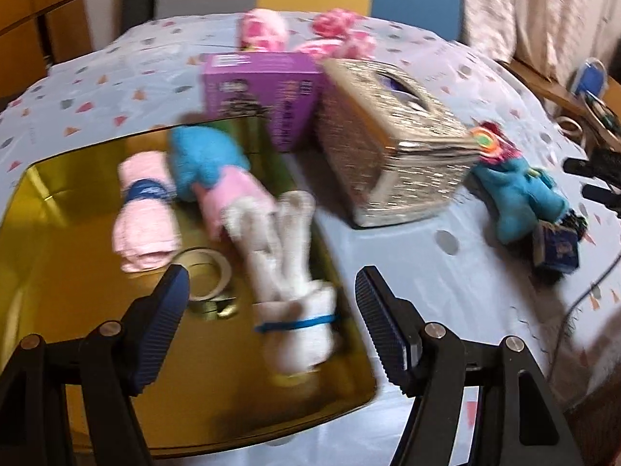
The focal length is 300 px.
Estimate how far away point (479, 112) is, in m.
0.475
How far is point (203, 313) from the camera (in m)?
0.208
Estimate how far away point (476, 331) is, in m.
0.190
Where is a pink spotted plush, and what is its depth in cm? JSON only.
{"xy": [262, 28], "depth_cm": 35.1}
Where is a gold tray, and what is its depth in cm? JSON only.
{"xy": [55, 281], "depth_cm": 21.2}
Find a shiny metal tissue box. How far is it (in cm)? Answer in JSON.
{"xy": [398, 155], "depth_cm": 20.7}
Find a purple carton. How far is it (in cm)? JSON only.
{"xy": [278, 85], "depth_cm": 28.2}
